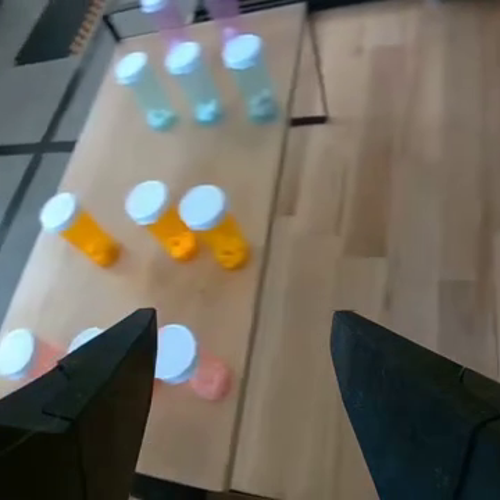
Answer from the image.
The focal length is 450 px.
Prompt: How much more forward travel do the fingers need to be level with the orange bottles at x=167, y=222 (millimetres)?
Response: In the gripper's forward direction, the gap from the tips to the orange bottles at x=167, y=222 measures 172 millimeters.

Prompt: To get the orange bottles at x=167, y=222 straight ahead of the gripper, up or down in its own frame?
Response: To aim directly at the orange bottles at x=167, y=222, the end effector must shift, in its own frame, down.

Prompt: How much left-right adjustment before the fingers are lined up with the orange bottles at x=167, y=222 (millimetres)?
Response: For the fingers to line up with the orange bottles at x=167, y=222, the hand should shift 38 millimeters to the left.

